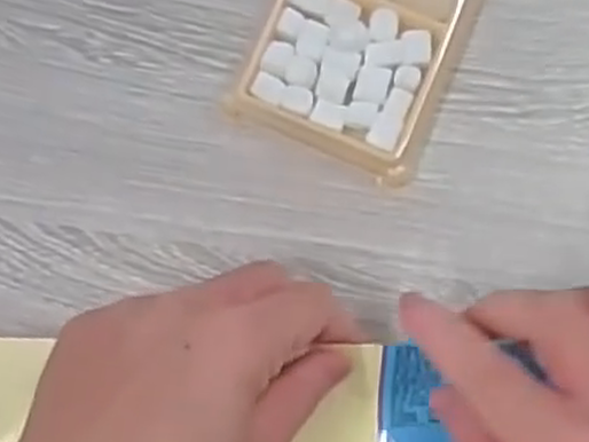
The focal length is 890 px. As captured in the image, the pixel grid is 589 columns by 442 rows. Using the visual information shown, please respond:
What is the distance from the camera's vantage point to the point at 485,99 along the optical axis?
356mm

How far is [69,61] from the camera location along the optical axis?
1.181ft

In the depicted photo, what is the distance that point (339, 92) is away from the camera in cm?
34.6

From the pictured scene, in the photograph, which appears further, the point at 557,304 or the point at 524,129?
the point at 524,129

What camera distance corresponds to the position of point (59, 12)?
365 millimetres

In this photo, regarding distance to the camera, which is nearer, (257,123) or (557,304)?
(557,304)

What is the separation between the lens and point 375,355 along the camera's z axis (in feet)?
1.081

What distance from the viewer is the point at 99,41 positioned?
0.361 meters

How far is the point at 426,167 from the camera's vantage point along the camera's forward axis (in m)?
0.352

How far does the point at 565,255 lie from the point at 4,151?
0.225 meters

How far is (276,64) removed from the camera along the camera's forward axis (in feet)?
1.140

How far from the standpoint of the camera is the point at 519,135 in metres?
0.354

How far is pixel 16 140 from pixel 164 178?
0.061 m

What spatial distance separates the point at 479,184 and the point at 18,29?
195 millimetres

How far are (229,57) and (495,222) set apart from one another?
125mm

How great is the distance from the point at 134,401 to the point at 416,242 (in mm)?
134

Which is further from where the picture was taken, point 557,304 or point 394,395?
point 394,395

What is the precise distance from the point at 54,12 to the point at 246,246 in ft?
0.407

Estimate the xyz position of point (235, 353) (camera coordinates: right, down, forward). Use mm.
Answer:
(-18, 41, 275)

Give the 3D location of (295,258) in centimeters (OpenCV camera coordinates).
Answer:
(0.0, 1.4, 34.6)

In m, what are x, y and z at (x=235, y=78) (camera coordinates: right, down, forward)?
(-0.023, -0.057, 0.353)
